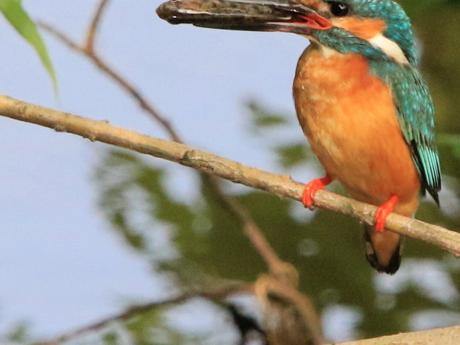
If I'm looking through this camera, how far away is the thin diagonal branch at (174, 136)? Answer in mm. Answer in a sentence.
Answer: From where the picture was taken, the thin diagonal branch at (174, 136) is about 766mm away.
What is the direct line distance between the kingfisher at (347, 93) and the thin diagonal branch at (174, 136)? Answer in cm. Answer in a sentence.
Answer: The actual distance between the kingfisher at (347, 93) and the thin diagonal branch at (174, 136) is close to 10.6cm.
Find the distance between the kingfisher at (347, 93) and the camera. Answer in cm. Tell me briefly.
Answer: The camera is separated from the kingfisher at (347, 93) by 70.5cm.
